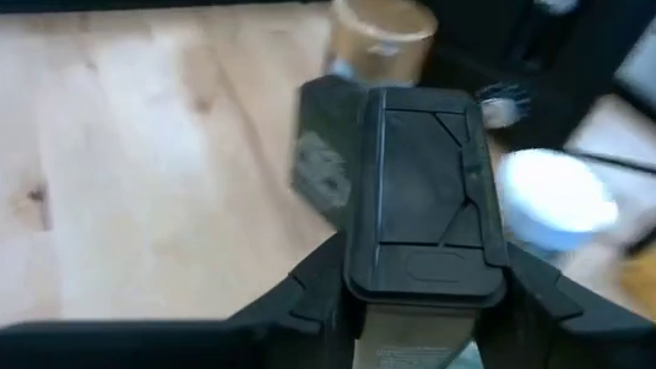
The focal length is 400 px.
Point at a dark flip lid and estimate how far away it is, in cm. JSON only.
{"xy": [427, 253], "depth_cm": 7.8}
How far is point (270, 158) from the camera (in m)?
0.286
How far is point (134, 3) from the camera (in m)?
0.369
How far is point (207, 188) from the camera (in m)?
0.257
